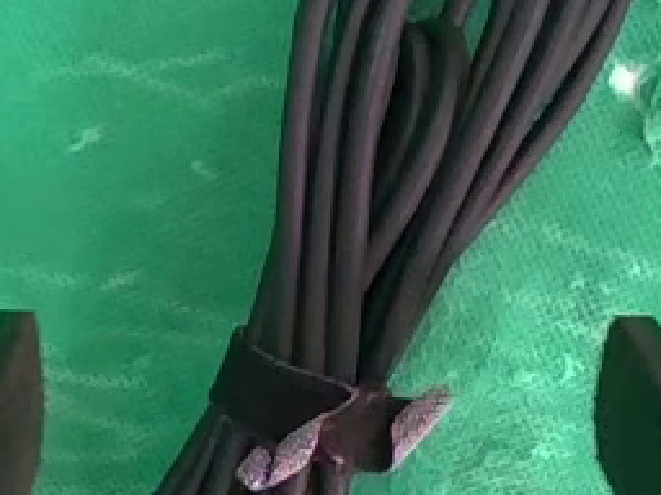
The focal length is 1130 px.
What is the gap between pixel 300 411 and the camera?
157 millimetres

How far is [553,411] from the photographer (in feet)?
0.595

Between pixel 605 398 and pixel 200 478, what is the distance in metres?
0.059

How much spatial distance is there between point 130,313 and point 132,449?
0.074 ft

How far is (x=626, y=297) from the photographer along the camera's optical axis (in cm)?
17.9

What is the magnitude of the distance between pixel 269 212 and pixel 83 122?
0.104 feet

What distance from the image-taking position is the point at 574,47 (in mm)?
162

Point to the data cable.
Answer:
(398, 186)

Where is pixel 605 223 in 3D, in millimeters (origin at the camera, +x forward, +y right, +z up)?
(177, 42, 4)

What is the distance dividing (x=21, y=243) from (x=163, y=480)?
0.043m

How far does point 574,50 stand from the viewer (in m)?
0.163

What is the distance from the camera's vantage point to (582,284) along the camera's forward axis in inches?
7.03

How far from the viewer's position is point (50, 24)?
0.169 meters

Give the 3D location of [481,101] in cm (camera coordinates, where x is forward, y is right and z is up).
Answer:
(16.0, 2.1, 2.0)

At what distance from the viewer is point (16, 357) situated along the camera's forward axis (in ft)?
0.466
